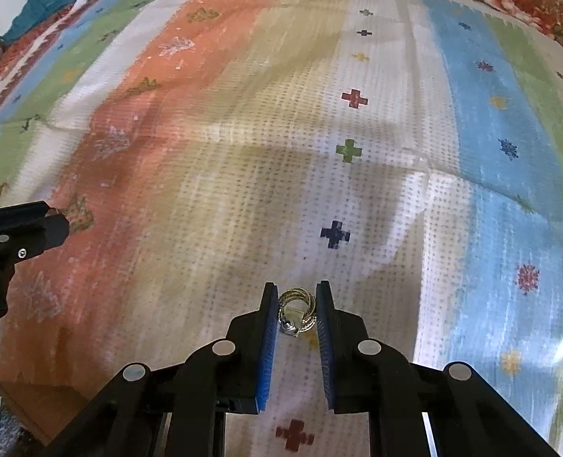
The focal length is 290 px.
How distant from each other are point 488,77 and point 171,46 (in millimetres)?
337

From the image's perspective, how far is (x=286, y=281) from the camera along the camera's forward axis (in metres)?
0.157

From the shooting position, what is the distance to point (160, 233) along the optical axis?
174 millimetres

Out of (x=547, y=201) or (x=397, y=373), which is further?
(x=547, y=201)

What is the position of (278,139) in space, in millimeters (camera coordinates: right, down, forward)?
(-2, -59, 190)

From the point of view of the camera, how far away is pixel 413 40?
0.240 m

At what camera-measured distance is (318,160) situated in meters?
0.182

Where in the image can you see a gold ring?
[297,305]

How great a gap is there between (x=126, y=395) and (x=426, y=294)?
14.9cm

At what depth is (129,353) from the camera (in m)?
0.146

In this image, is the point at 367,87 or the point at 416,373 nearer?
the point at 416,373

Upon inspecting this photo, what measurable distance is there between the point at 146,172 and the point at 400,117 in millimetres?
189

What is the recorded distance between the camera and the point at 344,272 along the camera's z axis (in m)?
0.156

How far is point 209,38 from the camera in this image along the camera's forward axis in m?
0.251

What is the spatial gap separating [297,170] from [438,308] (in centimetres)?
11.9

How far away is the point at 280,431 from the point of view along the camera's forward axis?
0.127 meters

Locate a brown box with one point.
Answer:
(34,411)

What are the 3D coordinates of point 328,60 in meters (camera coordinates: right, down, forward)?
(0.038, -0.146, 0.223)

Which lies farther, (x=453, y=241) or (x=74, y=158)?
(x=74, y=158)
